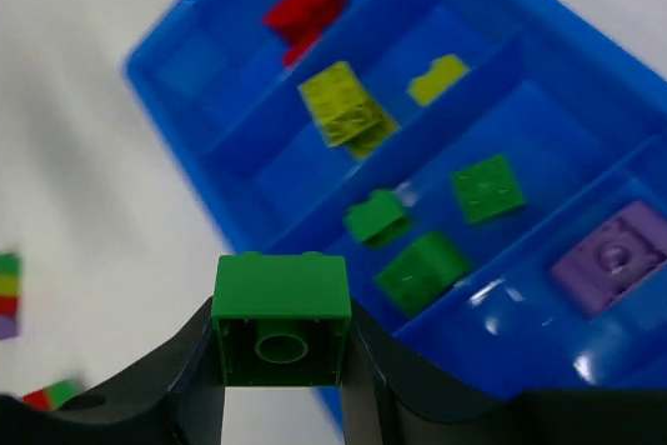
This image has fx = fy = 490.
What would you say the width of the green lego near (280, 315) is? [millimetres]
33 millimeters.
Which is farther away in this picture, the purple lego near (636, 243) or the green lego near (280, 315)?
The purple lego.
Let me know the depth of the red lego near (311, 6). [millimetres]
338 millimeters.
